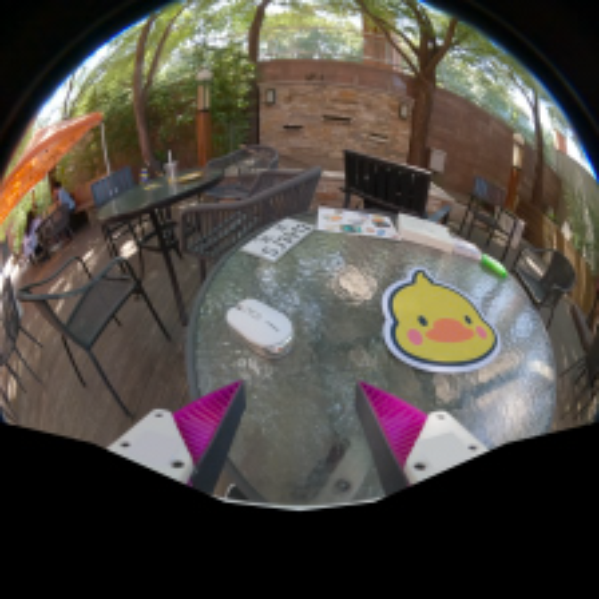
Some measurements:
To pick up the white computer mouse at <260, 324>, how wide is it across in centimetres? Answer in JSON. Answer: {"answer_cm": 5.4}
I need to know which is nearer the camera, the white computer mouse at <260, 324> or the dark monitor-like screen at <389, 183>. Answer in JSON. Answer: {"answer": "white computer mouse"}
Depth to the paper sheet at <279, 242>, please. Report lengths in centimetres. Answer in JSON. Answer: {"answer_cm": 47.9}
